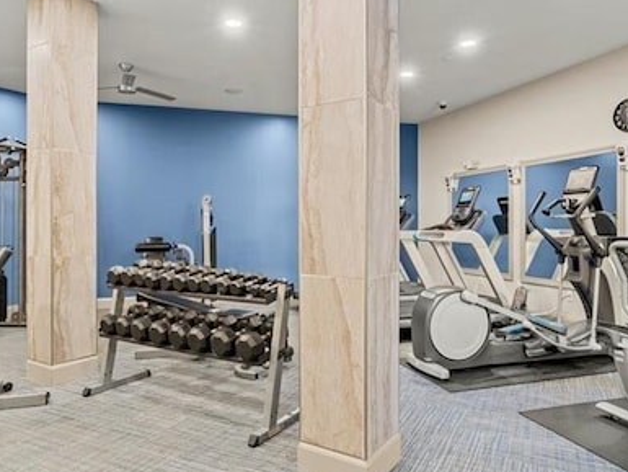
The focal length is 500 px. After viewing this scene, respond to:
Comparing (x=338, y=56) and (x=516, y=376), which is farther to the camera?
(x=516, y=376)

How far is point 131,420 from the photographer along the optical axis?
309 cm

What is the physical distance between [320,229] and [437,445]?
4.60ft

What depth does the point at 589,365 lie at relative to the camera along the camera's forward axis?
4.36m

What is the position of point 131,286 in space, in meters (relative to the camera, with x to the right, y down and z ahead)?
(-1.32, 0.36, 3.60)

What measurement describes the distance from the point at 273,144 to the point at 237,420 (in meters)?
5.63

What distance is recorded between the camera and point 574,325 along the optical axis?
4.27 m

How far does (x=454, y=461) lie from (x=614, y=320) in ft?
7.34

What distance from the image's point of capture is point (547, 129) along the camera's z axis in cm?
611

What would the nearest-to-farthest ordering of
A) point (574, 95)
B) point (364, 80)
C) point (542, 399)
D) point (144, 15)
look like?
1. point (364, 80)
2. point (542, 399)
3. point (144, 15)
4. point (574, 95)

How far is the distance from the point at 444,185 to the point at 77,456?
6832 millimetres

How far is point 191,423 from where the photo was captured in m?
3.05

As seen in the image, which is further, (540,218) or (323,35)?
(540,218)

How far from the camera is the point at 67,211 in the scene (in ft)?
12.4

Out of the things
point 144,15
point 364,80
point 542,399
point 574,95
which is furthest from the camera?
point 574,95

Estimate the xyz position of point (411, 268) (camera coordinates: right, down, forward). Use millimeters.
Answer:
(1764, 578, 9035)

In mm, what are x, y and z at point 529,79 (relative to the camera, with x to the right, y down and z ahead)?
(2702, -1973, 6210)

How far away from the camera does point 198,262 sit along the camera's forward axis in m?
7.43

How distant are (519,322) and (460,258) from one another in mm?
3869

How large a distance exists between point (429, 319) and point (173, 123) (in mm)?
5272

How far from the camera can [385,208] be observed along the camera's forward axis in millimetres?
2393

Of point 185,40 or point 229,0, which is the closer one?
point 229,0

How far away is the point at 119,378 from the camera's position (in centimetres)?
388
